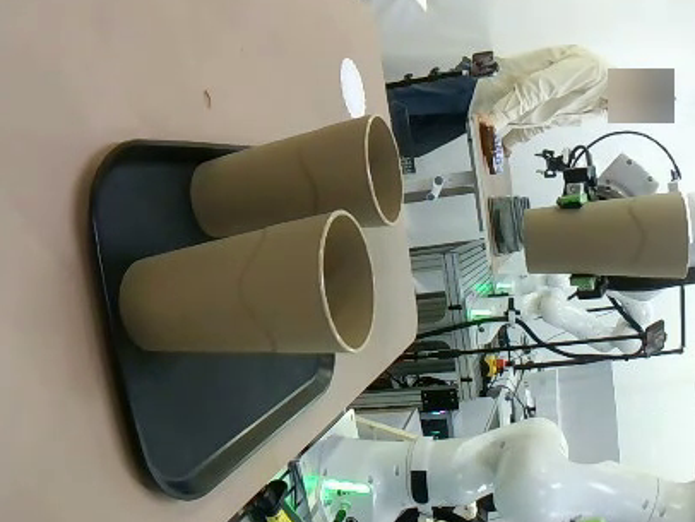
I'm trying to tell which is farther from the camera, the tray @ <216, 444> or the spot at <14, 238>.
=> the tray @ <216, 444>
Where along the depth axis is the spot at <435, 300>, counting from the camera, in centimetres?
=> 245.8 centimetres
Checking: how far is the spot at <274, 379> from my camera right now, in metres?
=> 0.614 metres
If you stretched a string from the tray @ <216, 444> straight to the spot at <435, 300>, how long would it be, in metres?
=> 2.011 metres
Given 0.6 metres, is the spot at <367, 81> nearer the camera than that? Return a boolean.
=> false
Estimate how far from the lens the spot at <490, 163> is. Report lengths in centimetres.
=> 232.2 centimetres
